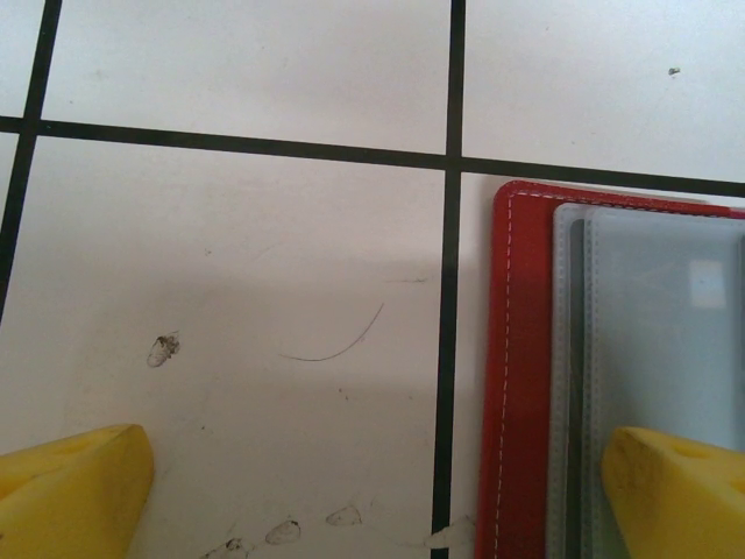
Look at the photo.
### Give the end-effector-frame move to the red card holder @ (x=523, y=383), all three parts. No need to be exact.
Right by 3 cm, up by 1 cm, forward by 1 cm.

